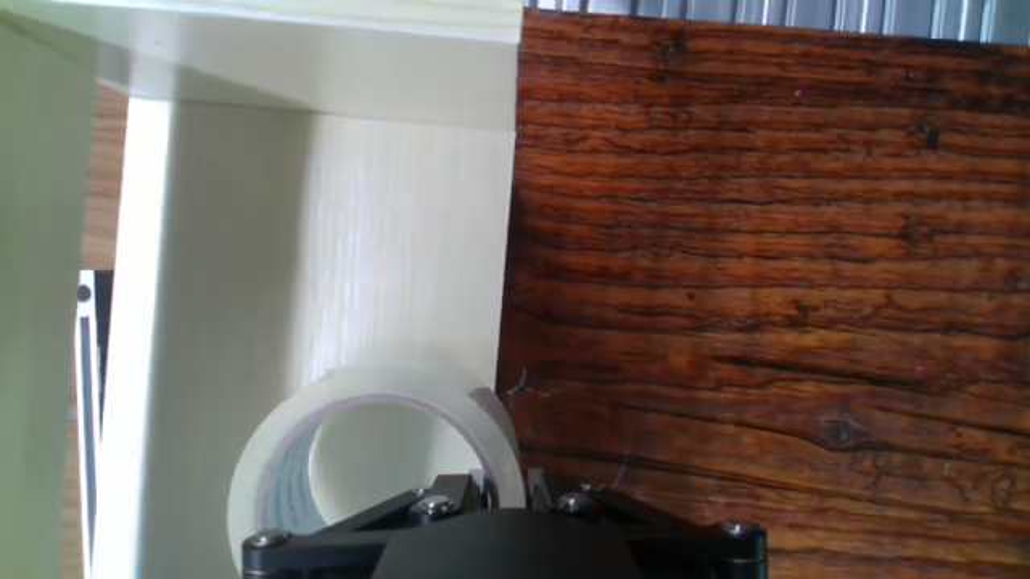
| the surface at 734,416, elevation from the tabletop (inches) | 0.0 |
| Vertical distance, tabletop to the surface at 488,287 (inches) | 10.3 |
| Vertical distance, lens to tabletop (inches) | 22.3 |
